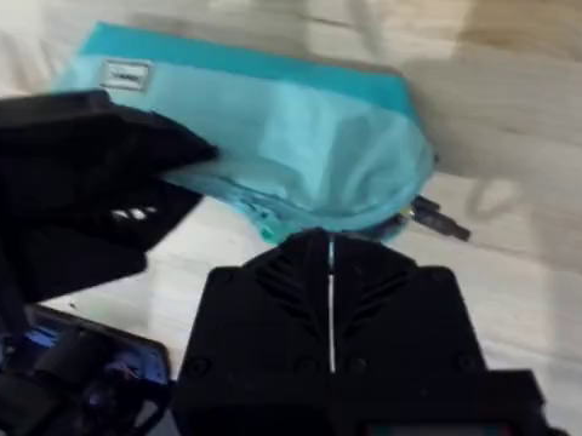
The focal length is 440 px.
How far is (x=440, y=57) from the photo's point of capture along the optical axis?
0.799 ft

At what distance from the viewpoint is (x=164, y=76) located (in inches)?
10.10

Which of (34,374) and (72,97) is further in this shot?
(34,374)

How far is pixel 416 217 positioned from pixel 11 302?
0.19 metres

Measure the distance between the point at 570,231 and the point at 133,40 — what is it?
0.30 metres

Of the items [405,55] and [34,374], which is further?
[34,374]

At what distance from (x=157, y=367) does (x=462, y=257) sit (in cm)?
39.2

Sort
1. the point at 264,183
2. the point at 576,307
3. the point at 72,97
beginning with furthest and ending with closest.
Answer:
the point at 576,307, the point at 264,183, the point at 72,97

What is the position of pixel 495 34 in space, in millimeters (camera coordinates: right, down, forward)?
(109, -99, 227)

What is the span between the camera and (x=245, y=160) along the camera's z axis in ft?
0.77

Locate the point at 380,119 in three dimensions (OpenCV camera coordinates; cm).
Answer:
(4.7, -5.2, 23.0)

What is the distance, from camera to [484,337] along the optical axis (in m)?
0.35

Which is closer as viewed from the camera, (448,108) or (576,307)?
(448,108)

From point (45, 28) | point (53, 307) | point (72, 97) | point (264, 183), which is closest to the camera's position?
point (72, 97)

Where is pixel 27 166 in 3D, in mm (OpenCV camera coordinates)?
(-104, -20, 184)

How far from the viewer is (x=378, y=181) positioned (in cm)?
22.6

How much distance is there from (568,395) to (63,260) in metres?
0.39

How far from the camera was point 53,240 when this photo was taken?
0.20 metres

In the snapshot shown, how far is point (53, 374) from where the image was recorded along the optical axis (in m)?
0.50

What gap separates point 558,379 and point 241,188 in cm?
31.5

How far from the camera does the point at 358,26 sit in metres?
0.25

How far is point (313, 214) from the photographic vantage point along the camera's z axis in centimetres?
22.6

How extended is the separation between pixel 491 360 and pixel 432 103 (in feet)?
0.77
